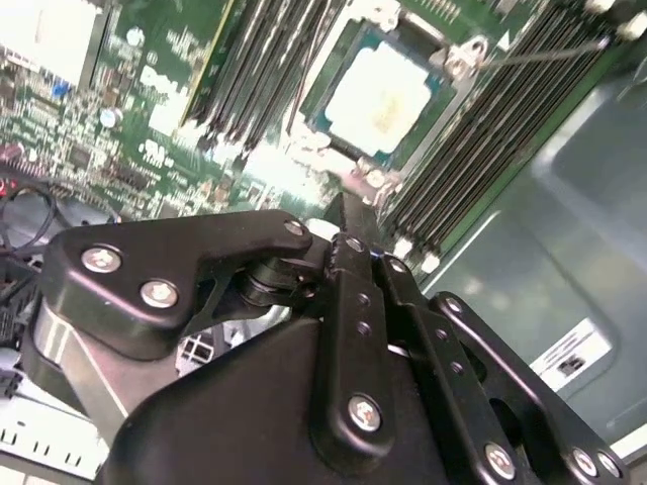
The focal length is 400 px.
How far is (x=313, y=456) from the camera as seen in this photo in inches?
2.43

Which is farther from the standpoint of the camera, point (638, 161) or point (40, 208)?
point (40, 208)

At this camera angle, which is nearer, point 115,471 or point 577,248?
point 115,471

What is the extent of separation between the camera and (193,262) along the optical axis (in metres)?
0.084

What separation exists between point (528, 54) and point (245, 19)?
142mm

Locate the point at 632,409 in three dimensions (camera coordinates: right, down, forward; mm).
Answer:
(96, 53, 123)

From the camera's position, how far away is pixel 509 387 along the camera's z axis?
10.2 cm

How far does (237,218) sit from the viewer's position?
0.110 meters

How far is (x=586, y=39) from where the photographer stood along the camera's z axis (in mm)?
193

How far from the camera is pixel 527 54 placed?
199mm

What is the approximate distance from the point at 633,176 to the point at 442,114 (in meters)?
0.091

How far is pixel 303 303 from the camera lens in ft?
0.387

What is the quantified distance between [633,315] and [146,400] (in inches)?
6.08

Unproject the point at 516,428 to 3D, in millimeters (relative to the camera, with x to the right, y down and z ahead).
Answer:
(48, 47, 98)

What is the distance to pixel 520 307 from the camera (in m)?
0.185

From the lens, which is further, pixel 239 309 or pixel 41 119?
pixel 41 119

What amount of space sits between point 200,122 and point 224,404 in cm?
18.0
